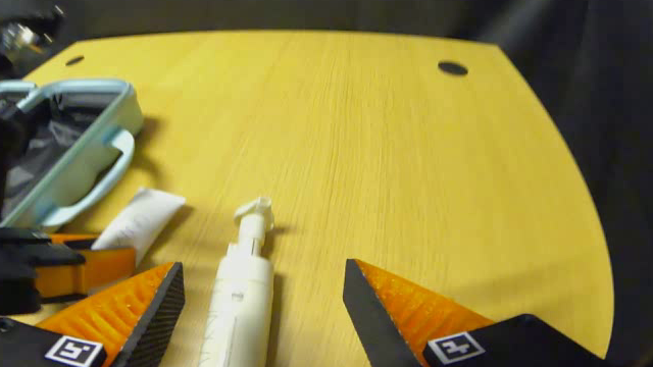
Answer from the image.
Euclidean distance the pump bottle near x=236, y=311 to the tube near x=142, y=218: 6 inches
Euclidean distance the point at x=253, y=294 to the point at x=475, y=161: 12 inches
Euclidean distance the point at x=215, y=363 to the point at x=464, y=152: 14 inches
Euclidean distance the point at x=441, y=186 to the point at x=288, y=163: 7 inches
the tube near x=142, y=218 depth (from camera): 11 inches
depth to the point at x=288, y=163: 14 inches
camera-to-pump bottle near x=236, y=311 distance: 8 inches
